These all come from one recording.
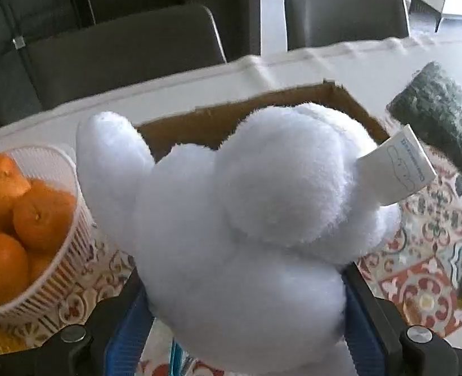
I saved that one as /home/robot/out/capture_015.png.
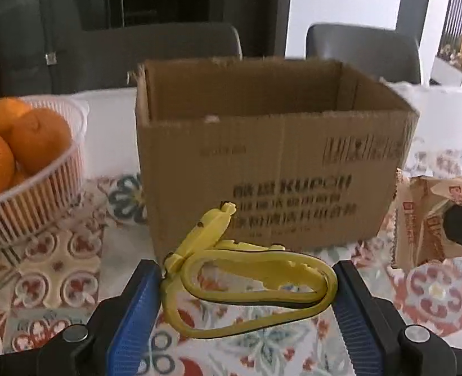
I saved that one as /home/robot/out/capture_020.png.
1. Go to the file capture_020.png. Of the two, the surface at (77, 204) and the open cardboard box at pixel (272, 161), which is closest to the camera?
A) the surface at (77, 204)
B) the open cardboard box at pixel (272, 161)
B
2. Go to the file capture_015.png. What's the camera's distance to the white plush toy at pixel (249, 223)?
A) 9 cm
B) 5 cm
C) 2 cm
A
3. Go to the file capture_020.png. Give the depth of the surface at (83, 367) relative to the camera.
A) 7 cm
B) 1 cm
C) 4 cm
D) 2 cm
A
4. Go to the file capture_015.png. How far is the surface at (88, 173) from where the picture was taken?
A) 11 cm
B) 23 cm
A
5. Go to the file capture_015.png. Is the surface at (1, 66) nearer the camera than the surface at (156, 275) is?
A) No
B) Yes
A
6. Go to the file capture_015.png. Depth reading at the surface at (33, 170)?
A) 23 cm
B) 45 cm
B
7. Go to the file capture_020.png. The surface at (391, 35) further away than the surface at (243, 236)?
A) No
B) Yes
B
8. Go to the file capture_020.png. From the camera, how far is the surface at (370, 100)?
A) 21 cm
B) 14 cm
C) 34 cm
C
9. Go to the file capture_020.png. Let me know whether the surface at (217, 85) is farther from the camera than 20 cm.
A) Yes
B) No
A
